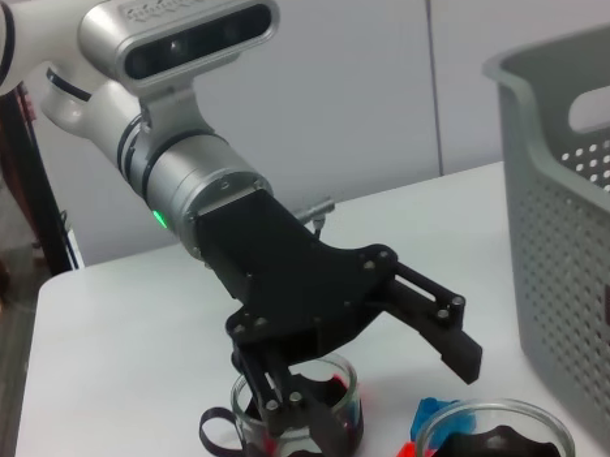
Input: Please tell me the depth of the point at <222, 59> as seen from the camera. Roughly is fine.
Output: 426 millimeters.
Input: Please tell me the depth of the point at <183, 216> as seen from the camera. Roughly is fine.
Output: 435 millimeters.
Input: Please tell me the depth of the point at <433, 384> as seen from the camera. Roughly is fine.
Output: 517 millimeters.
Input: Please tell me the depth of the point at <227, 426> as seen from the camera. Roughly is fine.
Output: 512 millimeters.
Input: Please tell me the depth of the point at <132, 246> as seen from the camera. Roughly is fine.
Output: 818 millimeters.
Input: Please tell me the depth of the point at <166, 436> as seen from the camera. Roughly is fine.
Output: 512 millimeters.
